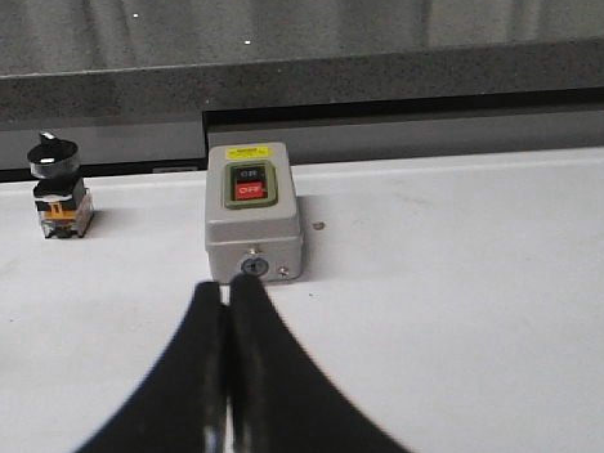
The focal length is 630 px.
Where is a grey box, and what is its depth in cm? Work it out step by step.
Pixel: (255, 210)
Opposite edges: (205, 215), (298, 210)
Span in pixels = sqrt((298 - 205)^2 + (215 - 210)^2) = 93 px
Real span ≈ 5.6 cm
Depth = focal length * real span / span in pixels = 630 * 5.6 / 93 = 37.9 cm
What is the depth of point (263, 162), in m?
0.416
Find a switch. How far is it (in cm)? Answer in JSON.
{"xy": [59, 188], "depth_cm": 42.7}
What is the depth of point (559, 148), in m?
0.495
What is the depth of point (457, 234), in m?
0.409
